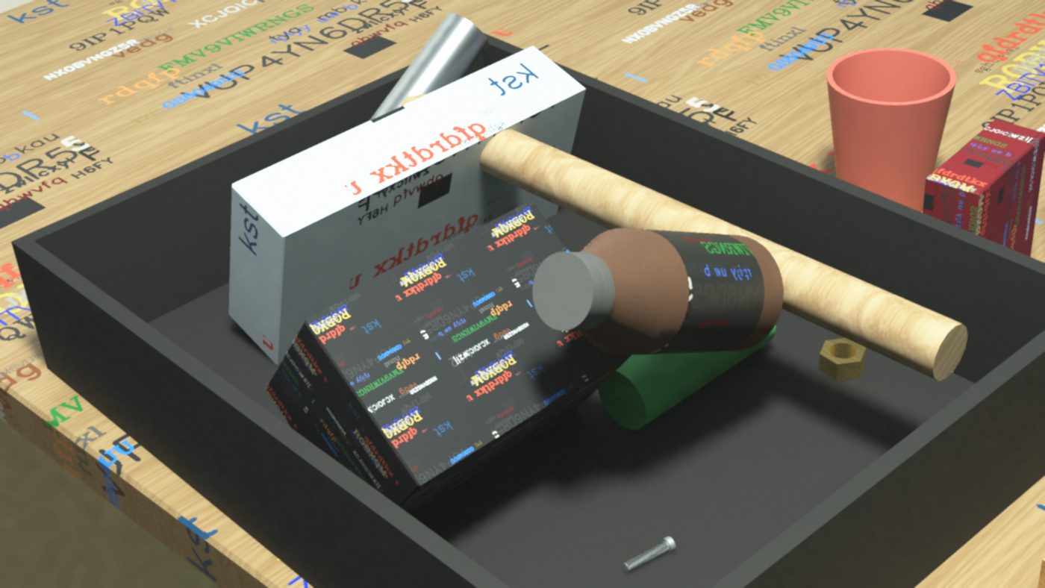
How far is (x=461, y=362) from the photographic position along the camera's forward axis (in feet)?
2.131

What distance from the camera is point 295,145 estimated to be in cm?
84.7

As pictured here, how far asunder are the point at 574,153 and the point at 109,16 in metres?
0.443

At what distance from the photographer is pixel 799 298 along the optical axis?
67.7 cm

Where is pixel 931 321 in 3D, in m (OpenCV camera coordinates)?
(0.164, 0.011, 0.643)

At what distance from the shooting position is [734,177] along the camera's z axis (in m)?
0.802

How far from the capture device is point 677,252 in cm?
63.1

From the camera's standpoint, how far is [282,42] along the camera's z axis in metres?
1.107

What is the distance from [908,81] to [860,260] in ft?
0.505

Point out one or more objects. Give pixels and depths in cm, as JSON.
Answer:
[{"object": "box", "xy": [440, 365], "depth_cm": 64.5}, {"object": "bolt", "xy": [650, 554], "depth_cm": 65.4}]

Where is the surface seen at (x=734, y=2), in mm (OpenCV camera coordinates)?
(148, -203, 1114)

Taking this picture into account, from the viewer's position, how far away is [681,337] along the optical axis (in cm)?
63.7

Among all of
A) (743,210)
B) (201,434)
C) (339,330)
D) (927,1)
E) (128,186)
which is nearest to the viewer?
(339,330)

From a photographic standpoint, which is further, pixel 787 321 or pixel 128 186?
pixel 128 186

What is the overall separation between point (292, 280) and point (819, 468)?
0.838ft

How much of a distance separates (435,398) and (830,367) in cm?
20.9

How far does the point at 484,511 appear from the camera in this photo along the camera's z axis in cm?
68.8

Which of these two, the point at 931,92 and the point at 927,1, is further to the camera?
the point at 927,1
